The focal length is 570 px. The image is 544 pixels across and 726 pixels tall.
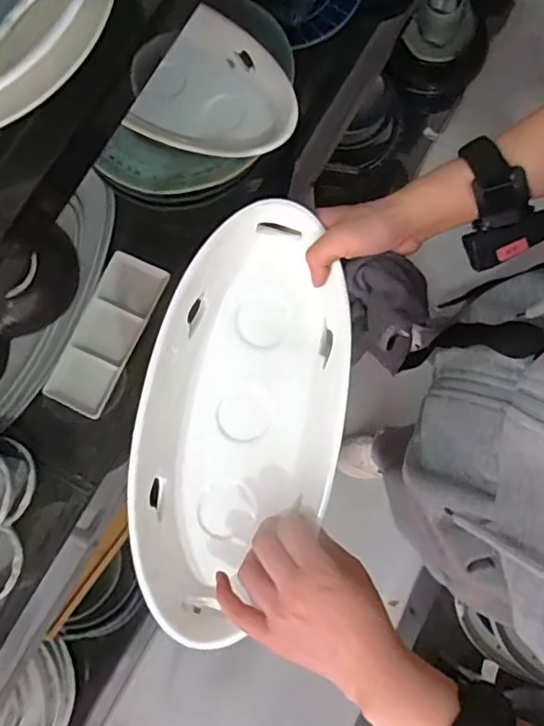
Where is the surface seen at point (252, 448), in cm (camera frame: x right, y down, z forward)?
(-1.5, 6.8, 46.8)

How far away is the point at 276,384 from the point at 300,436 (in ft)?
0.152

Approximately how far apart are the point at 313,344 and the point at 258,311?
53 mm

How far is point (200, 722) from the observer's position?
135.7 cm

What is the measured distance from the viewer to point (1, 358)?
28.73 inches

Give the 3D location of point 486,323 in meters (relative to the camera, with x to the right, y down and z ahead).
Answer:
(0.189, -0.036, 0.491)

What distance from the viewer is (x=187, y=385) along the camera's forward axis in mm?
456

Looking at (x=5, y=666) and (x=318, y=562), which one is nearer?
(x=318, y=562)

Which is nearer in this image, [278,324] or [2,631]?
[278,324]

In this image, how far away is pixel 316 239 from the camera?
0.433 metres

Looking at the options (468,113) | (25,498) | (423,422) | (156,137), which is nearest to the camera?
(423,422)

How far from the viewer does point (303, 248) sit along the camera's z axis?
44.5cm

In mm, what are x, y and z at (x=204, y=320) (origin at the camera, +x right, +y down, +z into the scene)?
(-52, -35, 451)

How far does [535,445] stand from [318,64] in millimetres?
855

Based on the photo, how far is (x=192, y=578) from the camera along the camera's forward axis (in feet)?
1.513

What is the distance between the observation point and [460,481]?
1.523 feet

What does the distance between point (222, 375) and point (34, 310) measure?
34.0 centimetres

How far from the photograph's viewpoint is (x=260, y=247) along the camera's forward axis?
0.445 m

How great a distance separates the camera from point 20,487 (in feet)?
2.366

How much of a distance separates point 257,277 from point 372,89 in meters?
0.766

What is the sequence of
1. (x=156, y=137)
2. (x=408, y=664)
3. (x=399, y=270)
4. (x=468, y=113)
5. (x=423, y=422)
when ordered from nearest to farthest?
1. (x=408, y=664)
2. (x=399, y=270)
3. (x=423, y=422)
4. (x=156, y=137)
5. (x=468, y=113)

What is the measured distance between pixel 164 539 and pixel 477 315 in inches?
12.94

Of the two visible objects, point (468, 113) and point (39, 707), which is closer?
point (39, 707)
